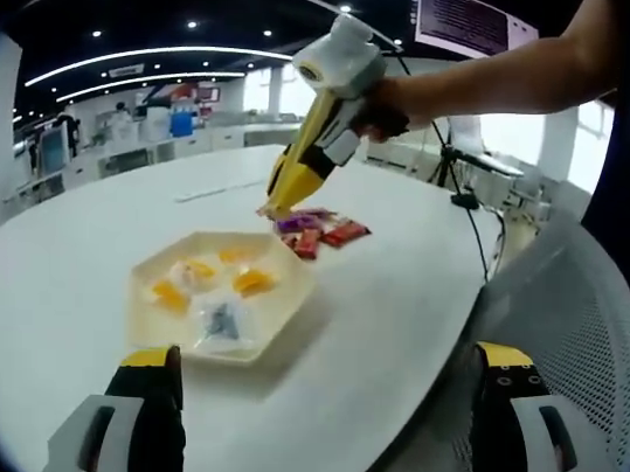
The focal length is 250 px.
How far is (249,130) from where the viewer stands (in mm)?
2810

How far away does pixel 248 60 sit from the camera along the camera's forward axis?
4666 millimetres

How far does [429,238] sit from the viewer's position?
1.399 ft

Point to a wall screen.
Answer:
(464, 21)

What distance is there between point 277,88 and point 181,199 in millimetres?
5567

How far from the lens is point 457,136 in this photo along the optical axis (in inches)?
31.85

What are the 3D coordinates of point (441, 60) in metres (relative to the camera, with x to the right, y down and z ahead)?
(2.193, -3.159, 3.137)

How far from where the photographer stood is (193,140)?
6.929 ft

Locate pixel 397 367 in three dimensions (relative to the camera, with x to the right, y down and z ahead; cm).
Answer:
(7.4, 11.8, 19.2)

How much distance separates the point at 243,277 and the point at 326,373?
13.8cm

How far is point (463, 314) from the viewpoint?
0.251 metres

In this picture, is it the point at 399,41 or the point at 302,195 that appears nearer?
the point at 302,195

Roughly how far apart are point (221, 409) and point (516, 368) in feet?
0.625

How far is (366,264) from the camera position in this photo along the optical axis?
13.38 inches

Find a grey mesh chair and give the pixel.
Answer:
(581,342)

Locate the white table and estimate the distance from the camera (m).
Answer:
(389, 309), 0.262 m

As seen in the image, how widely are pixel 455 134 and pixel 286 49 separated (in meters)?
5.095

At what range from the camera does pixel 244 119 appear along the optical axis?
4.292 meters

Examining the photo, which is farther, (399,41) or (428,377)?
(399,41)
